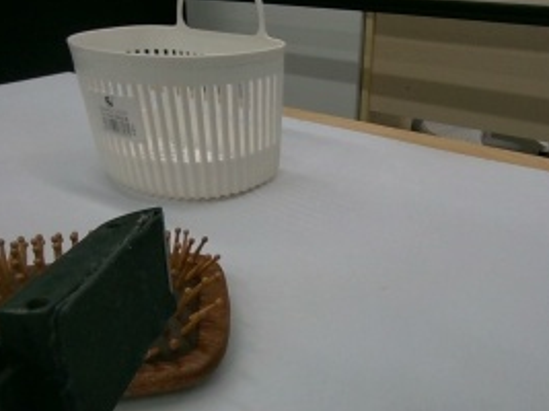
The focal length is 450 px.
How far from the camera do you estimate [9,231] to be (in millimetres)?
293

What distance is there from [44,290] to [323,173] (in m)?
0.307

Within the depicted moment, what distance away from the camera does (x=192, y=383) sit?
0.177 meters

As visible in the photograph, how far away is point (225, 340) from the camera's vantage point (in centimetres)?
18.6

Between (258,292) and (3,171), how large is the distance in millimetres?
260

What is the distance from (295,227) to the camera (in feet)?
0.949

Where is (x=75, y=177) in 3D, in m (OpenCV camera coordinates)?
(-0.152, -0.022, 0.362)

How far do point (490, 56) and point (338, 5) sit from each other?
499 mm

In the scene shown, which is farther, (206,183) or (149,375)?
(206,183)

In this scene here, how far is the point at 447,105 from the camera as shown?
1392 millimetres

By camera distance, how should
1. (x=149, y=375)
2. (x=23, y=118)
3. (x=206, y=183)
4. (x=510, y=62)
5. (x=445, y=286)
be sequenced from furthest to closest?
(x=510, y=62) > (x=23, y=118) > (x=206, y=183) > (x=445, y=286) > (x=149, y=375)

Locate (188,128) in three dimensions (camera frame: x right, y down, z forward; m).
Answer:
(-0.054, -0.050, 0.294)

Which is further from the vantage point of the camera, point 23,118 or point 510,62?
point 510,62

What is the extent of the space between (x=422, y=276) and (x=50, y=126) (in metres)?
0.404

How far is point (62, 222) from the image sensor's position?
30.1cm

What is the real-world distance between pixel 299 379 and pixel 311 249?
95 millimetres

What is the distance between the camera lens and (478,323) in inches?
8.00

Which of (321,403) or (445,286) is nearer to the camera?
(321,403)

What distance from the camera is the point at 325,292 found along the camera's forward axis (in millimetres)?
230

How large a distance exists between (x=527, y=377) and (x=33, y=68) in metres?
1.647

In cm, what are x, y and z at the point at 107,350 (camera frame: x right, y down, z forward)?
(-2.6, 2.3, 7.5)

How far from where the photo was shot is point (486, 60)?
49.85 inches

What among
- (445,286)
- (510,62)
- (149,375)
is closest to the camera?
(149,375)
